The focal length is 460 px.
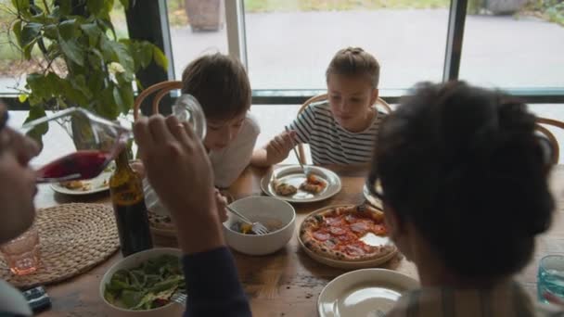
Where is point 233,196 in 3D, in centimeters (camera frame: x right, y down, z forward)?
(-15, 12, 144)

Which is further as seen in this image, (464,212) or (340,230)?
(340,230)

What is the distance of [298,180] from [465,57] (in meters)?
1.65

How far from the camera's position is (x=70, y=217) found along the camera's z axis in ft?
4.38

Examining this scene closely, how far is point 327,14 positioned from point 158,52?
106cm

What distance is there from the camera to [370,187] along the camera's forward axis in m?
0.73

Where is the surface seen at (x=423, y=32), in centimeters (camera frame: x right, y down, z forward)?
(84, -75, 274)

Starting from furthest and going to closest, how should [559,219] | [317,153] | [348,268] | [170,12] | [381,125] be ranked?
[170,12] → [317,153] → [559,219] → [348,268] → [381,125]

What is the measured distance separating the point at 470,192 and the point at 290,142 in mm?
1248

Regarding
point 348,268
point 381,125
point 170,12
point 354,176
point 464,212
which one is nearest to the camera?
point 464,212

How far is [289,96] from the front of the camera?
284 cm

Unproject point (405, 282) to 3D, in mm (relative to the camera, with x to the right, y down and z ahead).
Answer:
(268, 268, 1002)

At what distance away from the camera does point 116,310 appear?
89 cm

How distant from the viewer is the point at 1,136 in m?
0.64

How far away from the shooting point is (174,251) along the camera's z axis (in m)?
1.07

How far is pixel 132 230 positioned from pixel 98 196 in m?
0.45

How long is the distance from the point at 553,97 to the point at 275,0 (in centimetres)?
173

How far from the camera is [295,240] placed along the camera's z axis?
1203 mm

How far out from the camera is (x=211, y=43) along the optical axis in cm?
280

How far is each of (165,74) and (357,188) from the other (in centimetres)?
163

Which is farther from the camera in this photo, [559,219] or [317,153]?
[317,153]

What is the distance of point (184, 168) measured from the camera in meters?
0.70
